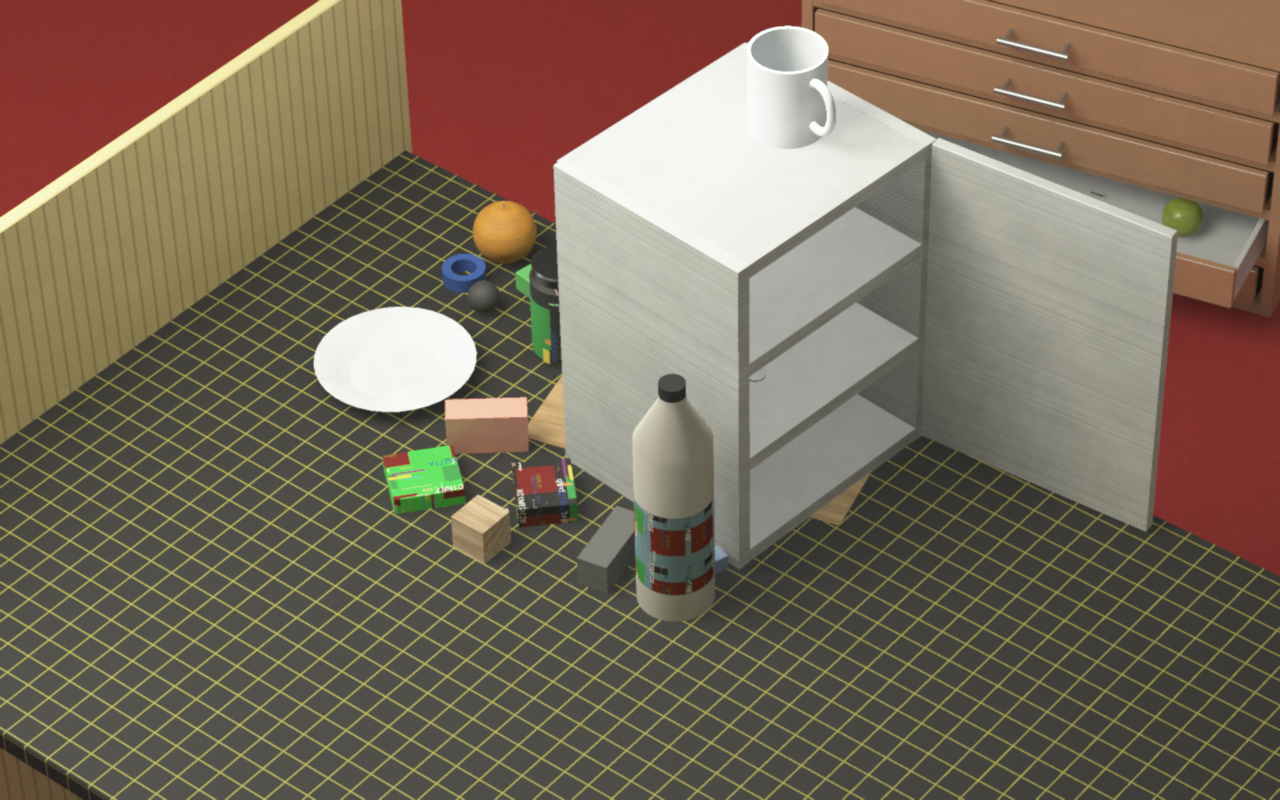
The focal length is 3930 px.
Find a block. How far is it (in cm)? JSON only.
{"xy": [608, 552], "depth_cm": 439.6}
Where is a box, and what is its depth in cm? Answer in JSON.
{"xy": [424, 479], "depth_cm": 452.1}
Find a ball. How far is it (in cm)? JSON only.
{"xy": [483, 296], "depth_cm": 475.6}
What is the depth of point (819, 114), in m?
4.304
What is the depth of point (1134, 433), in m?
4.383
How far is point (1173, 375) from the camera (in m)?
5.731
